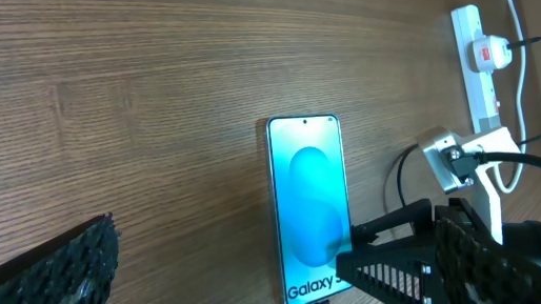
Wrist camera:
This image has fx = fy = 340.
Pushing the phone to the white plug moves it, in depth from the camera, farther
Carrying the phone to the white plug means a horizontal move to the right in the frame.
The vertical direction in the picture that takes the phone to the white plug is up.
